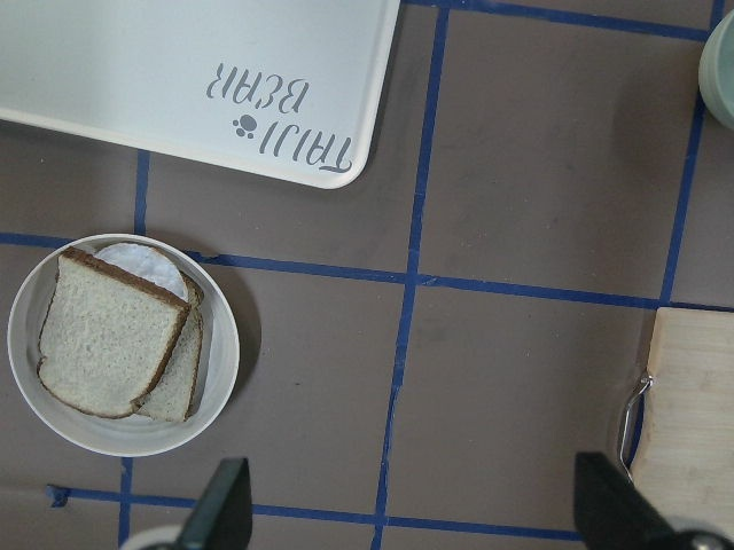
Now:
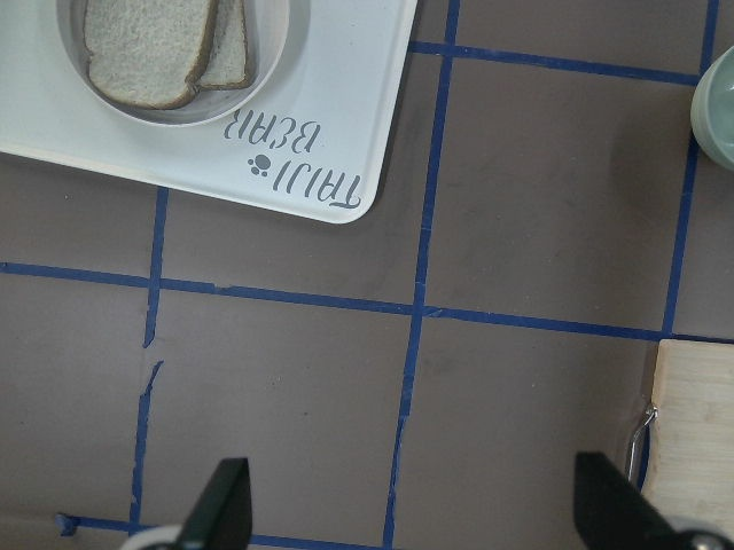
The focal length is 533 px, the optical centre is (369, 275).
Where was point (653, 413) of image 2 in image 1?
[648, 381]
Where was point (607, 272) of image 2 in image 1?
[606, 238]
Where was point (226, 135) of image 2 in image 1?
[209, 94]
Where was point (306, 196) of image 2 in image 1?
[295, 159]
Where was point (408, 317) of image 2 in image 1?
[402, 286]
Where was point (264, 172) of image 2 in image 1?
[250, 134]
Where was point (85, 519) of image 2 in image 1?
[76, 490]
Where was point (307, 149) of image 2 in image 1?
[295, 109]
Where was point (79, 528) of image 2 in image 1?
[70, 499]
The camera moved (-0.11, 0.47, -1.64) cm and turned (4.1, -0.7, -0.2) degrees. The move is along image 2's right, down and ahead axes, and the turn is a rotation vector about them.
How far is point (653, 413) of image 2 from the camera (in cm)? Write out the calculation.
Match in image 1: (648, 381)
Lens distortion: small
Corrected for the turn = (648, 381) rotated by (-4.1, 0.7, 0.2) degrees = (661, 423)
Parallax in y = 423 − 413 = 10 px
Pixels from centre = 423 − 275 = 148 px
Depth = (focal length × move down − pixels from centre × move ahead) / parallax = (533 × 0.47 − 148 × (-1.64)) / 10 = (250.51 − (-242.72)) / 10 = 493.23 / 10 = 49.3 cm
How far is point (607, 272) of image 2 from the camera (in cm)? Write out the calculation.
Match in image 1: (606, 238)
Lens distortion: small
Corrected for the turn = (606, 238) rotated by (-4.1, 0.7, 0.2) degrees = (613, 277)
Parallax in x = 613 − 607 = 6 px, too small to triangulate
Depth ≈ 49.6 cm
